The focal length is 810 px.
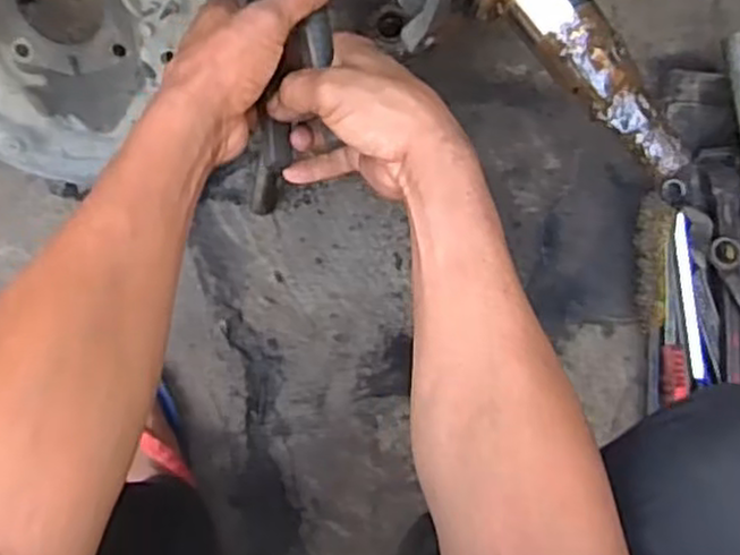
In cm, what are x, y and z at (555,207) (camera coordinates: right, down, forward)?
(19.8, -7.4, 85.5)

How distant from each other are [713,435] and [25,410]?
0.314 meters

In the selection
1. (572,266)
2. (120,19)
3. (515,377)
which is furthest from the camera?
(572,266)

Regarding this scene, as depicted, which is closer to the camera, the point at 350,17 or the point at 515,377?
the point at 515,377

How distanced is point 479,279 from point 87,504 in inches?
8.44

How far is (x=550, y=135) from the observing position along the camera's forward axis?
86.3cm

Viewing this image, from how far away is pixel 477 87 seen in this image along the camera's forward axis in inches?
33.99

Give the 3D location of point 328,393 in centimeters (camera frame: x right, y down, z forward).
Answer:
(-4.1, 11.8, 82.9)

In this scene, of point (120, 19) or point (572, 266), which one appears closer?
point (120, 19)

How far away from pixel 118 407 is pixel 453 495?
0.165m

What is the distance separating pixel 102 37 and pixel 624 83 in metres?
0.527

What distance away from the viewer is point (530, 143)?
2.854 feet

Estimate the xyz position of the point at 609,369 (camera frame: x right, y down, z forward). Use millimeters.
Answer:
(248, 96, 828)

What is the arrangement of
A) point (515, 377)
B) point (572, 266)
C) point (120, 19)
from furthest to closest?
point (572, 266), point (120, 19), point (515, 377)

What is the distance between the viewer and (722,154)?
0.837 m

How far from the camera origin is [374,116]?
17.79 inches

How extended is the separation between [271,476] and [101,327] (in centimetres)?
49.6

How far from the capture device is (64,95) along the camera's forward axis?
0.804 meters

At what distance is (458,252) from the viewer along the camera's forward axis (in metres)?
0.433

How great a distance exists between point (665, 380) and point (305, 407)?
1.181ft

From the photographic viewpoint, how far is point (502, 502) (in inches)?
15.13

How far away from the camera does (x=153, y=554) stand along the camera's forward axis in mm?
659
